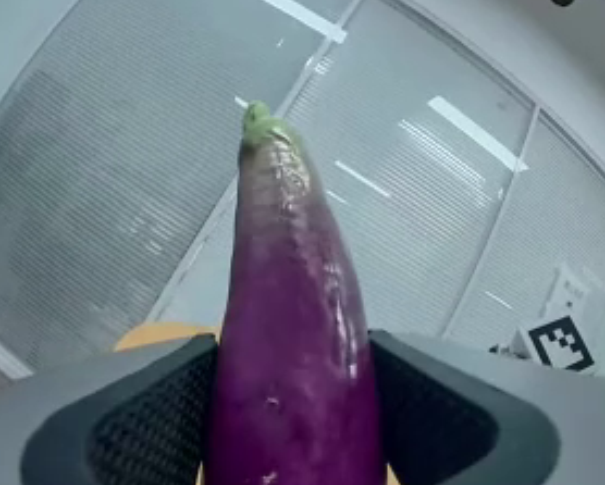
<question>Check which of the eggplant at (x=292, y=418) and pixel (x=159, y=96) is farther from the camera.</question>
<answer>pixel (x=159, y=96)</answer>
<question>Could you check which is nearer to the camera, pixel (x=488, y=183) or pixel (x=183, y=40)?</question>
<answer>pixel (x=183, y=40)</answer>
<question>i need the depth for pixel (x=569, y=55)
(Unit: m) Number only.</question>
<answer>1.574</answer>
